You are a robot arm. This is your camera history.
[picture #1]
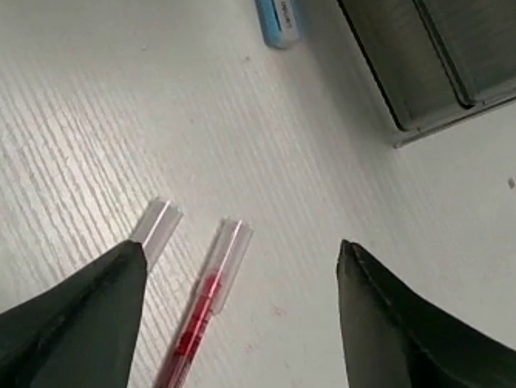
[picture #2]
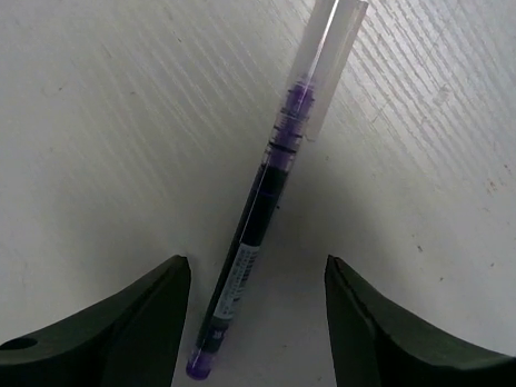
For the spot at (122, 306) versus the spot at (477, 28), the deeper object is the spot at (477, 28).
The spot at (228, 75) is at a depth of 14.4 centimetres.
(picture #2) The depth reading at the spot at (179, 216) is 15.6 centimetres.
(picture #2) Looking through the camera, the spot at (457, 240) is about 14.6 centimetres away.
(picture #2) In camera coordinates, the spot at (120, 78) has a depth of 14.9 centimetres.
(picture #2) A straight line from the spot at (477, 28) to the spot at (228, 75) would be 7.8 centimetres long.
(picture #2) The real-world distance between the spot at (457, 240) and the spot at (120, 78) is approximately 12.6 centimetres.
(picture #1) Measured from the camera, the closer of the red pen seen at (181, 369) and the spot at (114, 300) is the spot at (114, 300).
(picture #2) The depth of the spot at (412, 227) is 14.7 centimetres.
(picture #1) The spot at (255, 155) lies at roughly 30.5 centimetres from the camera.
